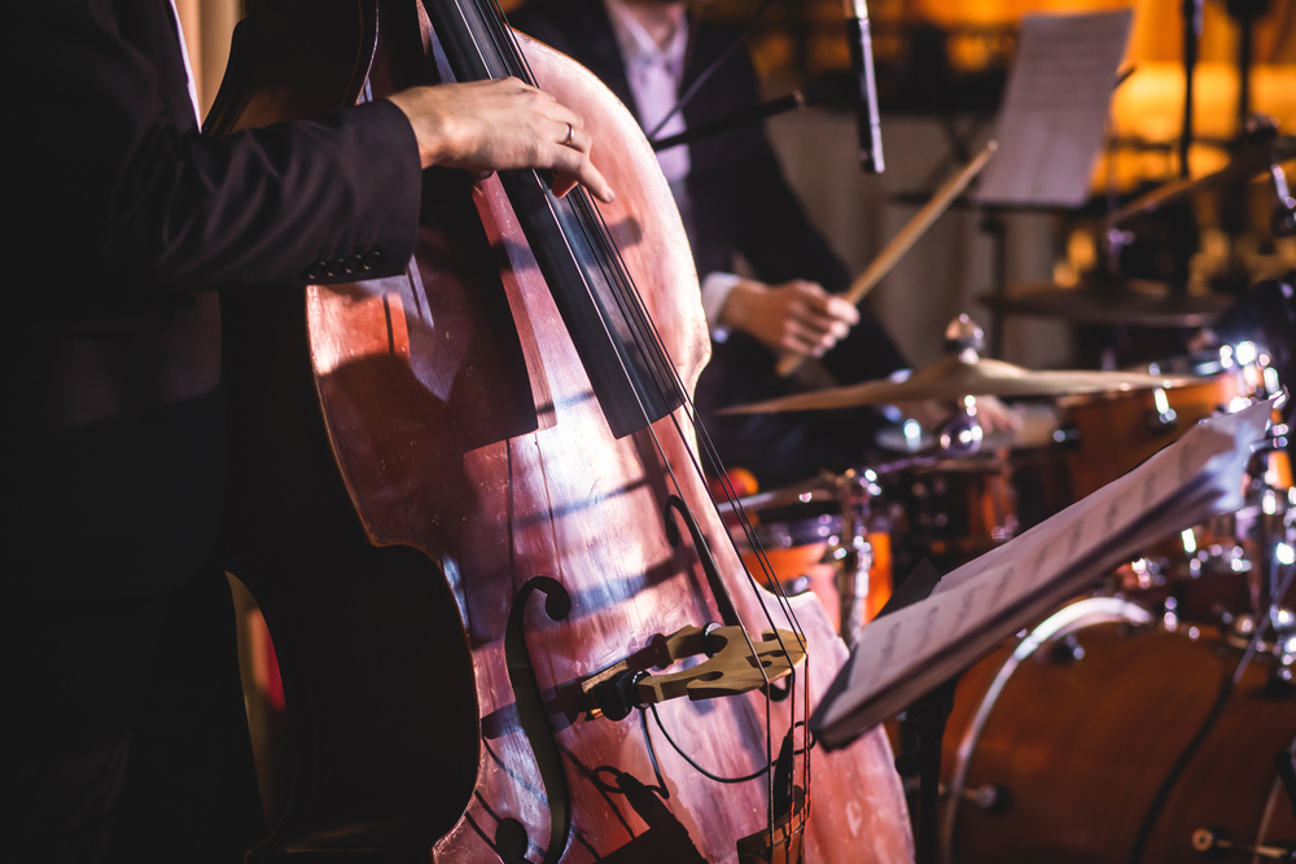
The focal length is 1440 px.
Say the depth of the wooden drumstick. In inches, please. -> 65.5 inches from the camera.
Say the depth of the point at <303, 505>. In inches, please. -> 37.7 inches from the camera.
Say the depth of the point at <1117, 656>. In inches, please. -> 59.2 inches from the camera.
